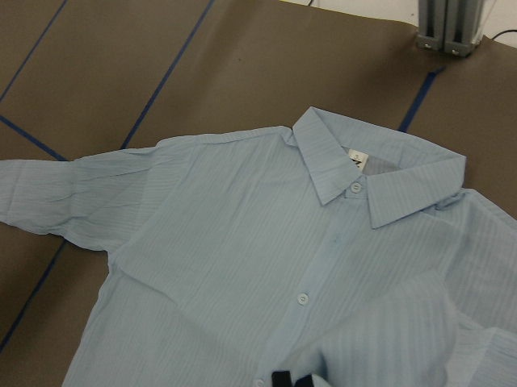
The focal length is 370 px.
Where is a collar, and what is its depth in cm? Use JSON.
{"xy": [428, 177], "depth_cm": 42.3}
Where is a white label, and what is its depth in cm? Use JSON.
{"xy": [359, 157], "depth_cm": 46.5}
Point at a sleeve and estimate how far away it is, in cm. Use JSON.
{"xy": [92, 201], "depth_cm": 61.2}
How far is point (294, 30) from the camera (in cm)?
56.7
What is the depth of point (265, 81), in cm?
55.8
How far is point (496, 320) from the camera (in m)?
0.36
